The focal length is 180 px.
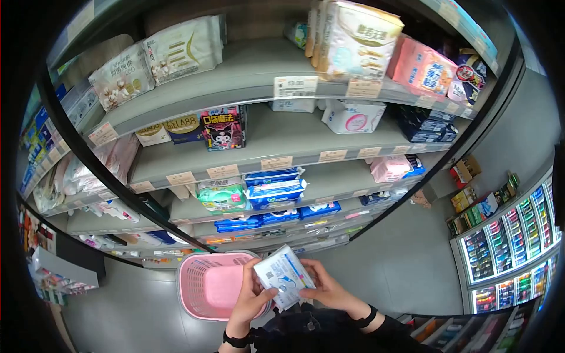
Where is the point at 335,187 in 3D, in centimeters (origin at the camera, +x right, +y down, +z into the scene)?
(12.7, 0.7, 51.9)

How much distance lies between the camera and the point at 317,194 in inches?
19.69

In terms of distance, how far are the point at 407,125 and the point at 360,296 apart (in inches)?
65.03

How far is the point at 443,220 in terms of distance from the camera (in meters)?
1.497

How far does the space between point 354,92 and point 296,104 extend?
0.188 metres

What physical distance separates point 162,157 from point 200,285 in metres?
0.738

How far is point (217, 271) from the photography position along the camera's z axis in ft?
2.644

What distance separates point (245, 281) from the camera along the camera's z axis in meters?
0.324

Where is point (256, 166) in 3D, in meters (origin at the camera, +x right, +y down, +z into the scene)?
(-0.065, -0.033, 0.323)

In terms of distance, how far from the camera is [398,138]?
38.1 cm

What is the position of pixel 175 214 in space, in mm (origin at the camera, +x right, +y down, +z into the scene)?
(-342, 86, 444)

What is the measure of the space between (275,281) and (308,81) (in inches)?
13.15

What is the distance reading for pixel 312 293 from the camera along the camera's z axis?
292 millimetres

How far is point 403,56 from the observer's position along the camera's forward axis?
20.0 cm

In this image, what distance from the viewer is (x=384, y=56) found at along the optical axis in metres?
0.162

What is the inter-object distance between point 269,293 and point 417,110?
51.7 centimetres

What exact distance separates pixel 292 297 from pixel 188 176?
0.974 feet

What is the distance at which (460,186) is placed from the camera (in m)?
1.626

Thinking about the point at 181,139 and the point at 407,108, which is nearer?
the point at 181,139
